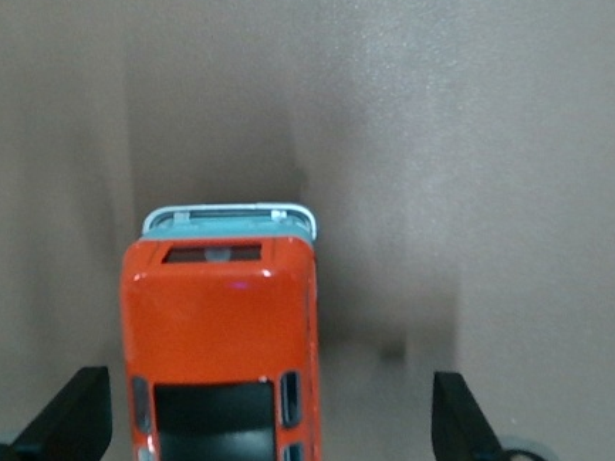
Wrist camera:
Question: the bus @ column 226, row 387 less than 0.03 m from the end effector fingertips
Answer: no

